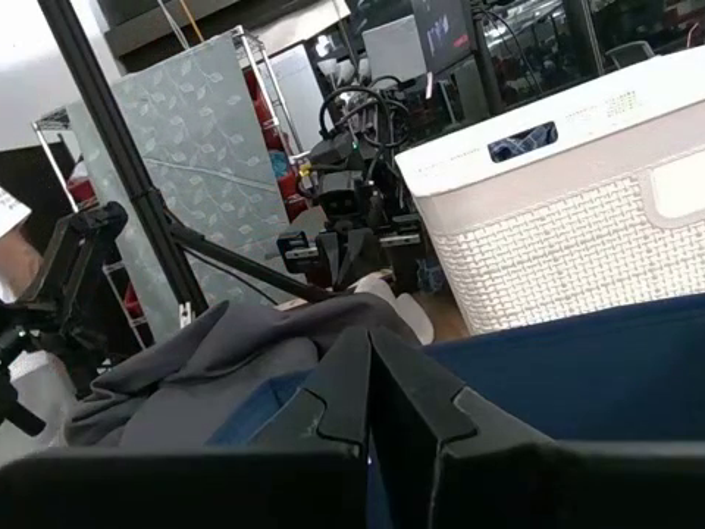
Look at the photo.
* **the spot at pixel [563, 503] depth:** 3.6 centimetres
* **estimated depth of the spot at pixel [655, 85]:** 55.3 centimetres
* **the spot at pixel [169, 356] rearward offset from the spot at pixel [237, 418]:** 14.2 centimetres
